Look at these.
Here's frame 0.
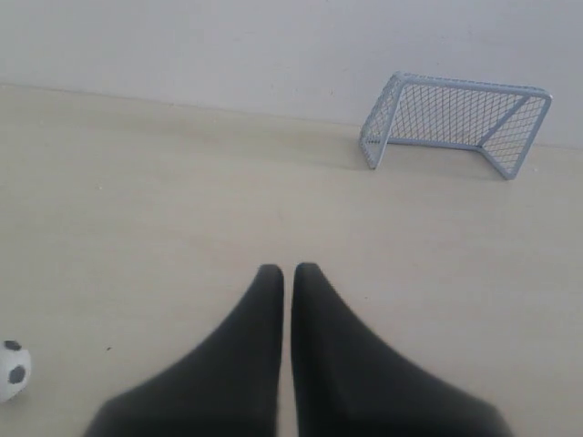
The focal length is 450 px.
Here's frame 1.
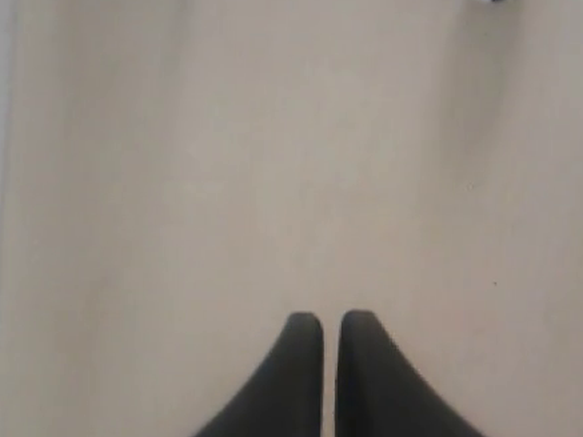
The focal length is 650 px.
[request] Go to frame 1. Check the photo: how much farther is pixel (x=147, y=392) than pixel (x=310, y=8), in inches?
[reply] 3.2 inches
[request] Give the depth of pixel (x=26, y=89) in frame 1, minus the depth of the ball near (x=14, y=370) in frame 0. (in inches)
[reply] 7.1 inches
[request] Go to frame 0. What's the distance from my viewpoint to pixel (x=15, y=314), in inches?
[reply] 12.6 inches
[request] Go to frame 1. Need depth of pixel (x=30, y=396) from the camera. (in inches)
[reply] 18.8 inches
